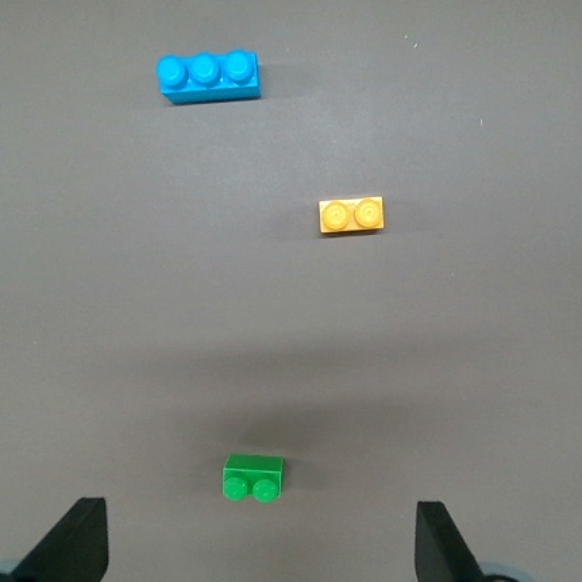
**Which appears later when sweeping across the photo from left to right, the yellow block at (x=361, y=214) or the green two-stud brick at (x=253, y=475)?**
The yellow block

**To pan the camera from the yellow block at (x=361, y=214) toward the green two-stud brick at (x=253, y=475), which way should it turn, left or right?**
Left

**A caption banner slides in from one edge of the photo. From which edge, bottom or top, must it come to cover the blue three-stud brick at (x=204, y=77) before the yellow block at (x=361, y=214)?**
Top

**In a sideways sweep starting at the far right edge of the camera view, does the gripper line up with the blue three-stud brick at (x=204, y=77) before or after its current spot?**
After

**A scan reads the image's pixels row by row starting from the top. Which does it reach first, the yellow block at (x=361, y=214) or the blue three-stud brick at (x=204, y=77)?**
The blue three-stud brick

